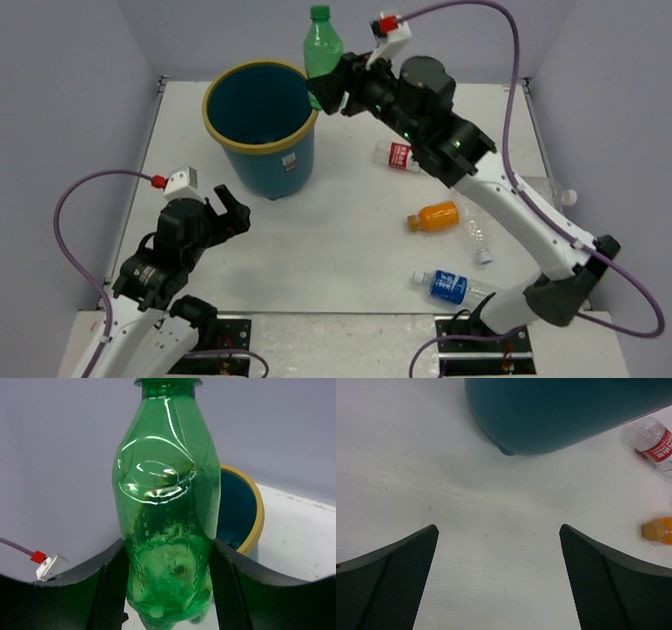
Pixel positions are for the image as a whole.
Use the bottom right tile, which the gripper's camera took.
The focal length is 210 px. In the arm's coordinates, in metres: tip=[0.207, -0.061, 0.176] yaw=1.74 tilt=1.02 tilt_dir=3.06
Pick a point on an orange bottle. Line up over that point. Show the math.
Orange bottle: at (657, 530)
Where the gripper would land: (457, 536)
Offset right in the image ≈ 0.406 m
Offset up in the image ≈ 0.008 m
Image right, in the arm's axes = (cos(yaw), sin(yaw)) = (cos(1.74), sin(1.74)) = (-0.168, 0.986)
Image up, in the arm's axes = (-sin(yaw), cos(yaw)) = (-0.986, -0.168)
Move = offset right · image right + offset up · image up = 0.406 · (-0.168, 0.986) + 0.008 · (-0.986, -0.168) = (-0.076, 0.399) m
New position = tip + move = (0.207, -0.061) + (-0.076, 0.399) = (0.131, 0.338) m
Length of the move = √((-0.076)² + 0.399²) = 0.406 m
Lined up to begin with (within 0.02 m)? 0.406 ≥ 0.02, so no
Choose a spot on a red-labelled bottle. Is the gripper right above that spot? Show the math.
Red-labelled bottle: at (653, 441)
Where the gripper would land: (457, 536)
Offset right in the image ≈ 0.383 m
Offset up in the image ≈ 0.191 m
Image right, in the arm's axes = (cos(yaw), sin(yaw)) = (cos(1.74), sin(1.74)) = (-0.168, 0.986)
Image up, in the arm's axes = (-sin(yaw), cos(yaw)) = (-0.986, -0.168)
Move = offset right · image right + offset up · image up = 0.383 · (-0.168, 0.986) + 0.191 · (-0.986, -0.168) = (-0.253, 0.346) m
New position = tip + move = (0.207, -0.061) + (-0.253, 0.346) = (-0.046, 0.285) m
Length of the move = √((-0.253)² + 0.346²) = 0.429 m
Lined up (within 0.02 m)? 0.429 ≥ 0.02, so no
